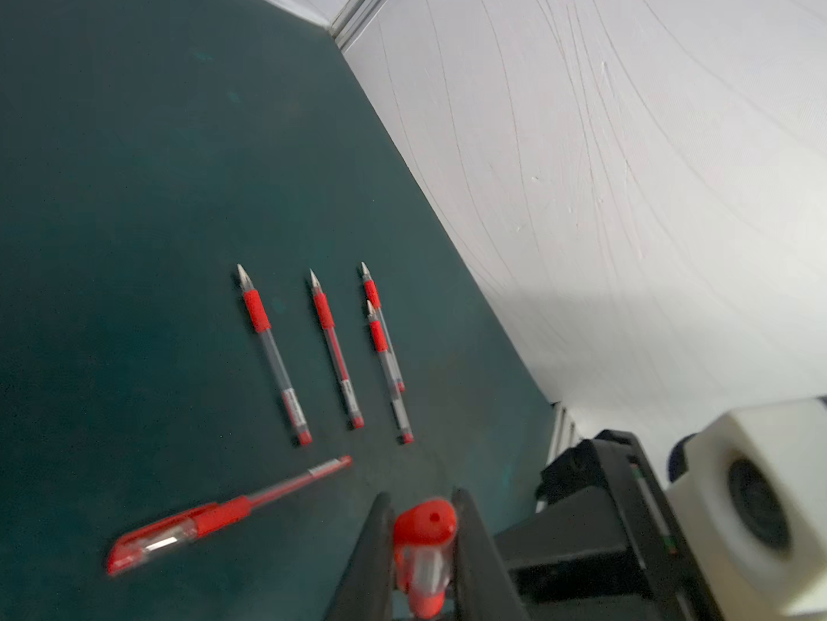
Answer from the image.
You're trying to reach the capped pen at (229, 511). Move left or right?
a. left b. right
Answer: a
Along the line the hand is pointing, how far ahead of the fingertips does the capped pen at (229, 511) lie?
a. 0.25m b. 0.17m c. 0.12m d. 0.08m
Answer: d
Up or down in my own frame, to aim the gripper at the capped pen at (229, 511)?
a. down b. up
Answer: a
